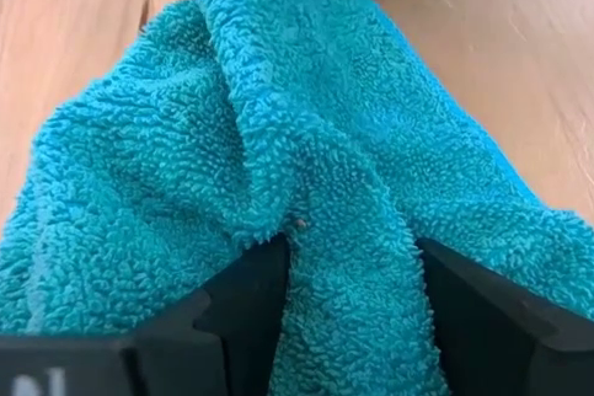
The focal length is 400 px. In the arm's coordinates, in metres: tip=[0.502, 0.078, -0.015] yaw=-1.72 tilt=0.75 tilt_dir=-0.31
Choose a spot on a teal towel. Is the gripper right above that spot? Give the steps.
Teal towel: at (271, 122)
Spot straight below the gripper: (351, 265)
Offset right in the image ≈ -0.024 m
Offset up in the image ≈ 0.029 m
Image right, in the arm's axes = (cos(yaw), sin(yaw)) = (cos(-1.72), sin(-1.72)) = (-0.149, -0.989)
Image up, in the arm's axes = (-sin(yaw), cos(yaw)) = (0.989, -0.149)
Move = offset right × image right + offset up × image up = -0.024 × (-0.149, -0.989) + 0.029 × (0.989, -0.149) = (0.032, 0.019) m
New position = tip + move = (0.502, 0.078) + (0.032, 0.019) = (0.534, 0.097) m
Distance to move = √(0.032² + 0.019²) = 0.037 m
Lined up (within 0.02 m)? 0.037 ≥ 0.02, so no
